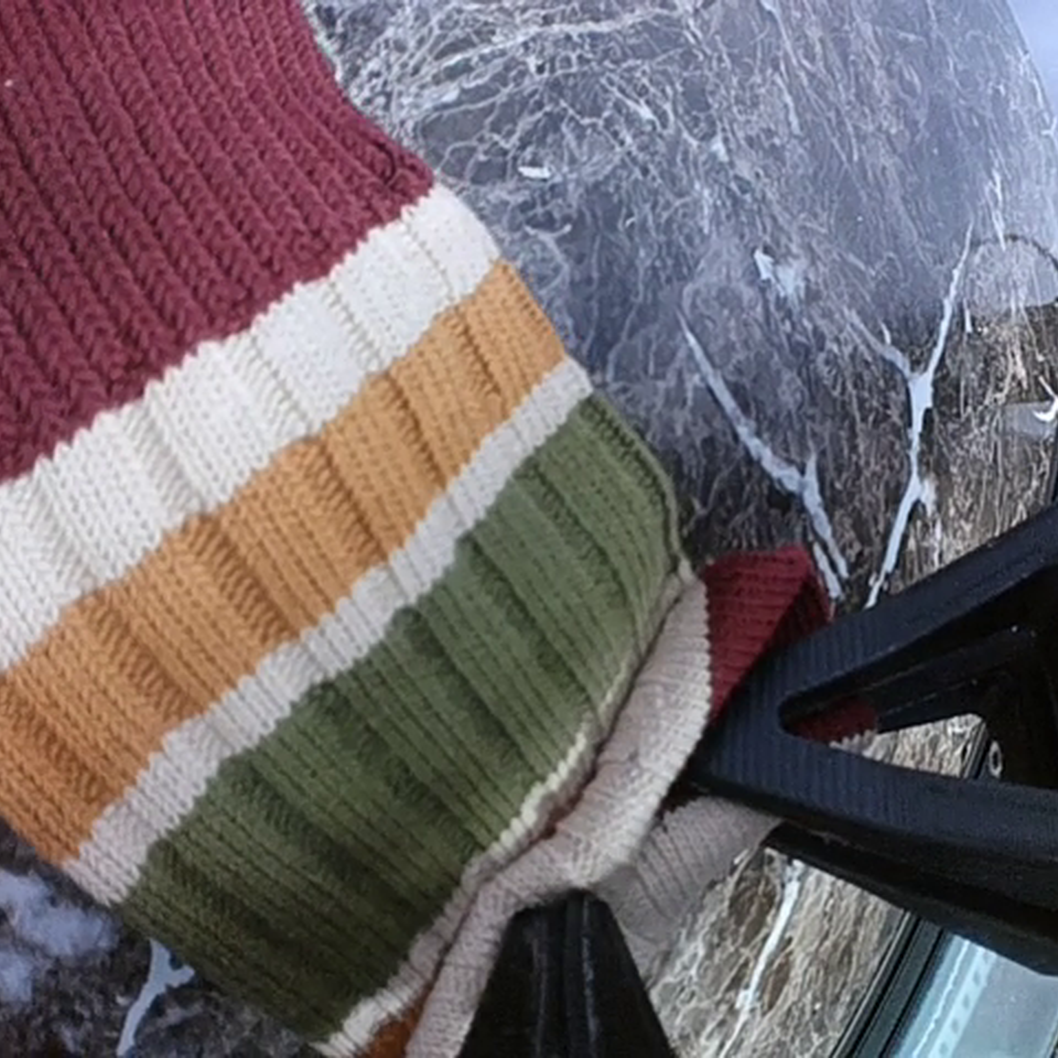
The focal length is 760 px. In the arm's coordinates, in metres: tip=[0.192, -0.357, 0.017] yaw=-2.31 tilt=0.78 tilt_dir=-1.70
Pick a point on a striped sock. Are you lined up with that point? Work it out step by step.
Striped sock: at (234, 552)
Where the gripper would land if it went straight down: (507, 895)
Error right in the picture ≈ -0.038 m
Error up in the picture ≈ 0.051 m
Picture right, in the arm's axes = (cos(yaw), sin(yaw)) = (cos(-2.31), sin(-2.31)) = (-0.674, -0.739)
Picture up, in the arm's axes = (-sin(yaw), cos(yaw)) = (0.739, -0.674)
Move = error right × picture right + error up × picture up = -0.038 × (-0.674, -0.739) + 0.051 × (0.739, -0.674) = (0.063, -0.006) m
Target = tip + move = (0.192, -0.357) + (0.063, -0.006) = (0.255, -0.363) m
Distance to move = √(0.063² + (-0.006)²) = 0.063 m
Lined up (within 0.02 m)? 0.063 ≥ 0.02, so no
